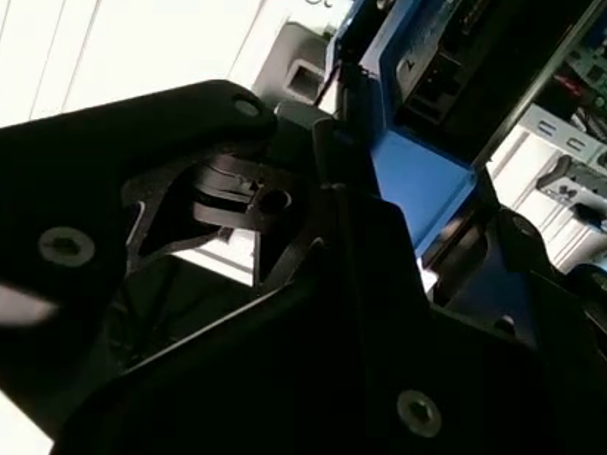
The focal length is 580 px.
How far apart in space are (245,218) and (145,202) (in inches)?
0.84

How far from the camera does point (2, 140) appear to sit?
7.9 cm

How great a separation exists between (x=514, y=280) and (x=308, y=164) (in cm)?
4.3

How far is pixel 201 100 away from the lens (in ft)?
0.338

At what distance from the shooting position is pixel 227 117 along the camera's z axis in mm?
102

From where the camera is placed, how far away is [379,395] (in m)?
0.067

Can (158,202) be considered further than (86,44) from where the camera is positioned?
No

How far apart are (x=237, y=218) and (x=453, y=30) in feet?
0.200

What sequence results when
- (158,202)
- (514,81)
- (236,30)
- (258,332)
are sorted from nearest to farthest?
(258,332), (158,202), (514,81), (236,30)

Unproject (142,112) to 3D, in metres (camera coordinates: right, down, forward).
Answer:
(-0.025, -0.018, 0.094)

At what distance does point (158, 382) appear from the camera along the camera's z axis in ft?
0.216

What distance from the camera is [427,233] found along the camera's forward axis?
136mm

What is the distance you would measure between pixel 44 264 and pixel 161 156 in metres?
0.027

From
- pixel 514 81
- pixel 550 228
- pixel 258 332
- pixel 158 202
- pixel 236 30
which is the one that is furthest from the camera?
pixel 550 228

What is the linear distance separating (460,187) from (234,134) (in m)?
0.055

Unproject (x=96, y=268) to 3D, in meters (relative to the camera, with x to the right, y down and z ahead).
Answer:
(-0.024, 0.005, 0.070)

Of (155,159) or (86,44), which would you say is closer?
(155,159)

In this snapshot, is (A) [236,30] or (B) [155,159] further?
(A) [236,30]

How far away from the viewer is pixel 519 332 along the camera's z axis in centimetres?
9.4

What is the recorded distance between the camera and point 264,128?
107 millimetres

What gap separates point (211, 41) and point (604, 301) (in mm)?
430

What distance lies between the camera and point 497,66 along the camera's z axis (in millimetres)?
119

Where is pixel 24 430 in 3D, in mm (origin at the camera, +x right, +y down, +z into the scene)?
(-29, 21, 65)
